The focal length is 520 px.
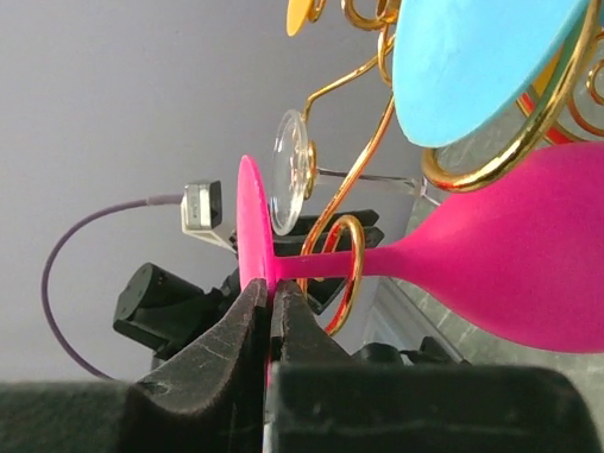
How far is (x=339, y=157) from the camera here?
81.0 centimetres

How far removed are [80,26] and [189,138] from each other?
203mm

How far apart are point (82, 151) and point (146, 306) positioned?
376 millimetres

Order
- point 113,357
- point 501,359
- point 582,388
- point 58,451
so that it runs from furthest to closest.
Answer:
point 113,357
point 501,359
point 582,388
point 58,451

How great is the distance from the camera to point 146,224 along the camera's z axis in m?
0.78

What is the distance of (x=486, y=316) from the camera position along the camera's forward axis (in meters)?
0.17

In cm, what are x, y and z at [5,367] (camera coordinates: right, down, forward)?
(-46.9, 22.4, 80.6)

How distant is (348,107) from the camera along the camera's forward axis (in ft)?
2.59

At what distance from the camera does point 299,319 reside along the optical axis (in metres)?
0.10

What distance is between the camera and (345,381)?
3.3 cm

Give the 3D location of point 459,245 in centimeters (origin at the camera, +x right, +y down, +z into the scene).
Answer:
(5.1, 0.6, 16.6)

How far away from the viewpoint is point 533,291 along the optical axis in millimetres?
160

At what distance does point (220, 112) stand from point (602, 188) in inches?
25.38

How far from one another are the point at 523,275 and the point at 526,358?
44.2 centimetres

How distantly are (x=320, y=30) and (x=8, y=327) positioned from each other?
0.65 meters

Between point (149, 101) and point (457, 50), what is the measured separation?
68.0 cm

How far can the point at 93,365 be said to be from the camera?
2.731 feet

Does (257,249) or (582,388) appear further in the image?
(582,388)

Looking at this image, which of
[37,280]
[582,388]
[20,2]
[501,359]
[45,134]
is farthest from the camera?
[37,280]

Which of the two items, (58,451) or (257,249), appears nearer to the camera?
(58,451)

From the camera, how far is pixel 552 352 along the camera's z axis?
51.6cm

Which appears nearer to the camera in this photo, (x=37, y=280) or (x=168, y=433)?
(x=168, y=433)

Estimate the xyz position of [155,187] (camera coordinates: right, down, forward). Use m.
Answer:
(-0.219, -0.058, 0.765)
